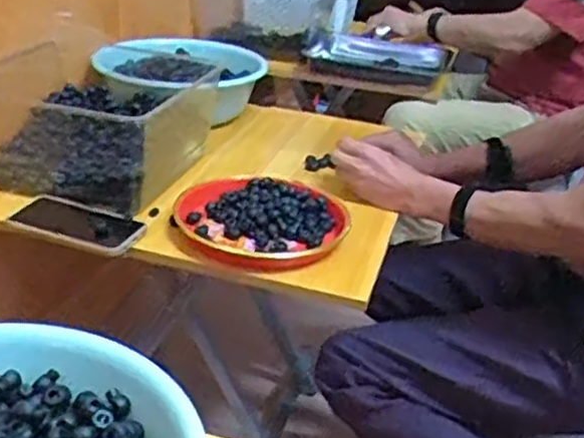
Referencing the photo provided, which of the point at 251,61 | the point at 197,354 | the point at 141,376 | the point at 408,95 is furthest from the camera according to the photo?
the point at 408,95

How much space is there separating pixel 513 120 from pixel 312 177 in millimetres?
631

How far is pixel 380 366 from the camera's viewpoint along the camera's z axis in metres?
1.024

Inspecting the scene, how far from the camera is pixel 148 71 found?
1.248 meters

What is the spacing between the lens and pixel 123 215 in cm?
94.8

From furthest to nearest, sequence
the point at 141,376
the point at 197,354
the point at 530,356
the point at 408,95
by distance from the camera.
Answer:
1. the point at 408,95
2. the point at 197,354
3. the point at 530,356
4. the point at 141,376

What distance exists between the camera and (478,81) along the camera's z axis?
5.473ft

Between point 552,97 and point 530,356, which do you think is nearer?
point 530,356

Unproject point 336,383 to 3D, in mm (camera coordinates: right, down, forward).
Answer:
(63, 234, 1048)

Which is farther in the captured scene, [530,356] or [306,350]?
[306,350]

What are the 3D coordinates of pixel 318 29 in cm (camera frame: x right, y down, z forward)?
(5.8, -41.7, 162.2)

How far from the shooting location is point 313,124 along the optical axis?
125.6 centimetres

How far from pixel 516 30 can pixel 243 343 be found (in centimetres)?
76.7

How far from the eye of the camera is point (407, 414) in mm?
1018

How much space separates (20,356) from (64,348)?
0.037 meters

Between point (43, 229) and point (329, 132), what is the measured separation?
0.524 meters

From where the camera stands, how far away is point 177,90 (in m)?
1.116

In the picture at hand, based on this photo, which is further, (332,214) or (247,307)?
(247,307)

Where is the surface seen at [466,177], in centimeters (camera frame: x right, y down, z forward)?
(27.3, -6.5, 117.0)

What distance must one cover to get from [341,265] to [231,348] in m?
0.361

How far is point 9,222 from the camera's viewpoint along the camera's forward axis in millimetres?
908

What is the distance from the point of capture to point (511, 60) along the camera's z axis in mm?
1521

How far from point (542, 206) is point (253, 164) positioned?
56.2 centimetres
